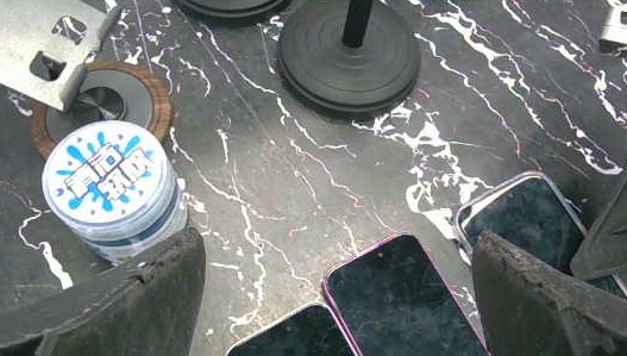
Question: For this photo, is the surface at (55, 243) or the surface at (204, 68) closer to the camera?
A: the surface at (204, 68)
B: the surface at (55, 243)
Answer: B

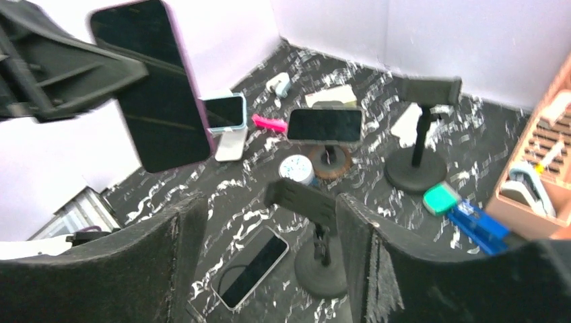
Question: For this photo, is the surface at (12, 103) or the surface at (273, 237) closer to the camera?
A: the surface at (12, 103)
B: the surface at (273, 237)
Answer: A

